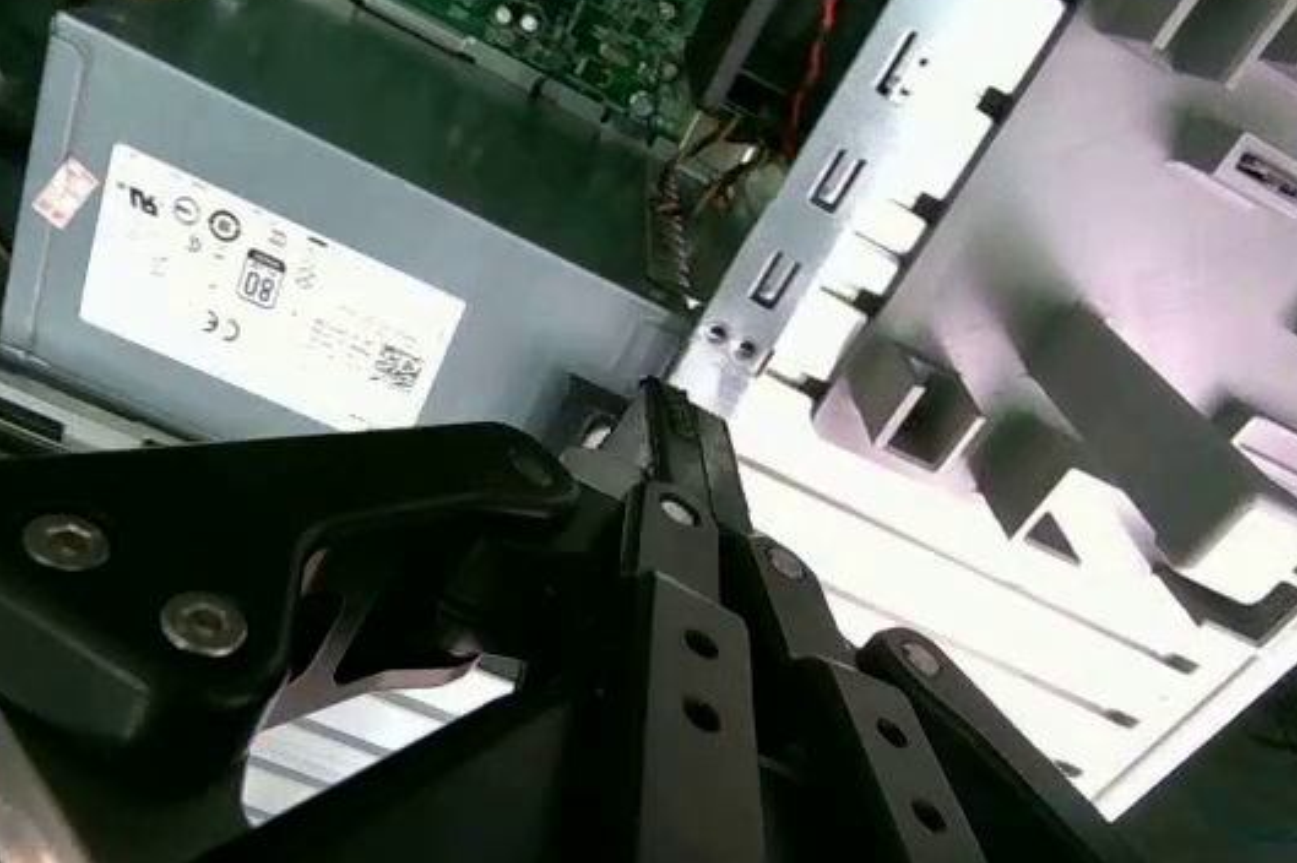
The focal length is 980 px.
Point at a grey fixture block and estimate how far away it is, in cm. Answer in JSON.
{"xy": [1229, 530], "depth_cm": 24.6}
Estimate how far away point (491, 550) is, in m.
0.112
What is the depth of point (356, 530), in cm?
9.5
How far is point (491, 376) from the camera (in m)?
0.221
